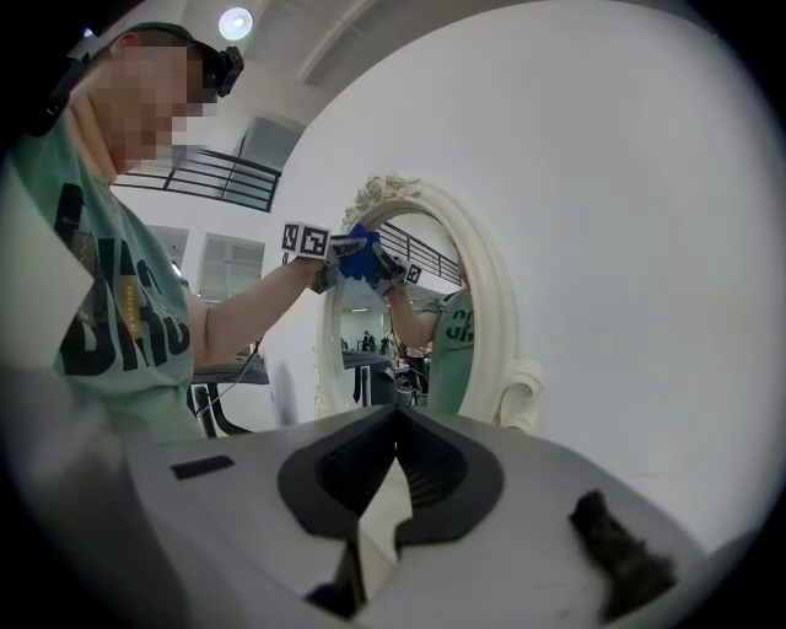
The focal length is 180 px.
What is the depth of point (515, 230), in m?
0.226
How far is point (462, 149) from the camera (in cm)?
27.5
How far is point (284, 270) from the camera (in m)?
0.337
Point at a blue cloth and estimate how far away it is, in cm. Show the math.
Location: (361, 265)
Edge pixels: (354, 277), (371, 231)
Apparent span = √((371 - 354)² + (277 - 231)²) = 49 px
True span ≈ 12.9 cm
Distance = focal length · true span / apparent span = 180 · 12.9 / 49 = 47.4 cm
